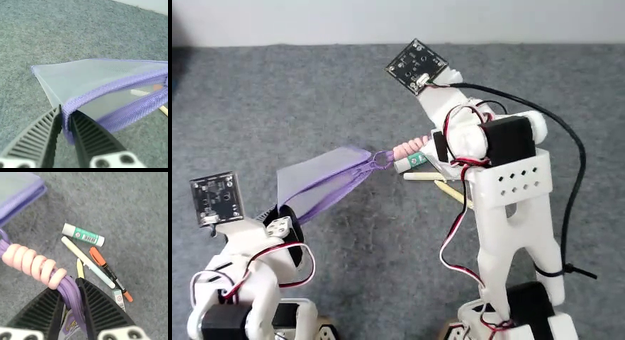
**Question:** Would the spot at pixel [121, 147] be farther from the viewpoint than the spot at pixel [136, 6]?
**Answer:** No.

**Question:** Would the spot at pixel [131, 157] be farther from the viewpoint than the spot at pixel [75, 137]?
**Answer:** No.

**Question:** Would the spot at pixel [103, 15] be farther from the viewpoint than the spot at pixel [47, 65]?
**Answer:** Yes.

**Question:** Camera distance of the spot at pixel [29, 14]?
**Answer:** Roughly 29 cm.

